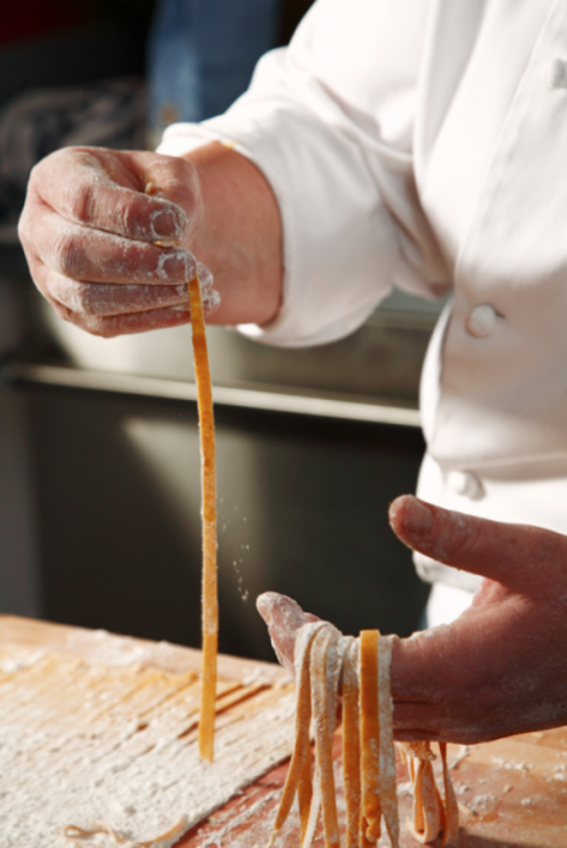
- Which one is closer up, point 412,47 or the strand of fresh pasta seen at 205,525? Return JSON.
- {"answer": "strand of fresh pasta seen at 205,525"}
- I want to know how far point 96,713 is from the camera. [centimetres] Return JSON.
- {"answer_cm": 79}
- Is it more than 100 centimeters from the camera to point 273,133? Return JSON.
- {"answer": false}
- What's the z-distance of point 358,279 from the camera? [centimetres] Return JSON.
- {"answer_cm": 87}
